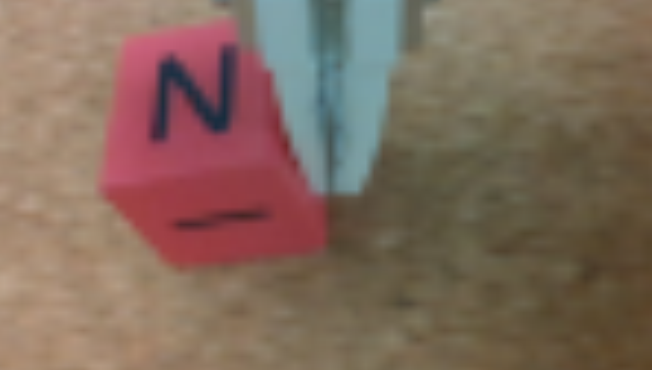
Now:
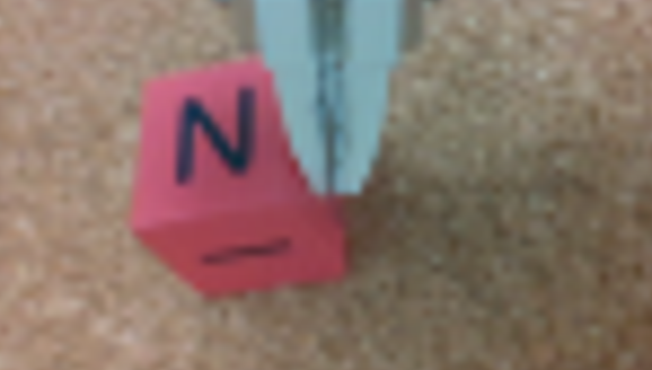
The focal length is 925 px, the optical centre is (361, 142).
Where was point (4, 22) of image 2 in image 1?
out of view
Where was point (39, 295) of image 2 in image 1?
out of view
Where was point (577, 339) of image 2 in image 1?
[166, 336]
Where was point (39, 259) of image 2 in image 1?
out of view
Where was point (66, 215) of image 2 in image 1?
out of view
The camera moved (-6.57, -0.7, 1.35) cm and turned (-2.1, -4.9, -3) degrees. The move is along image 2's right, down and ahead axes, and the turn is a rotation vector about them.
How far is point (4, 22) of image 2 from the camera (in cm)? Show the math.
In image 1: out of view, so can't triangulate
Depth by eye ≈ 25.8 cm
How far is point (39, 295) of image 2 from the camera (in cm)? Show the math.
In image 1: out of view, so can't triangulate
Depth by eye ≈ 21.0 cm
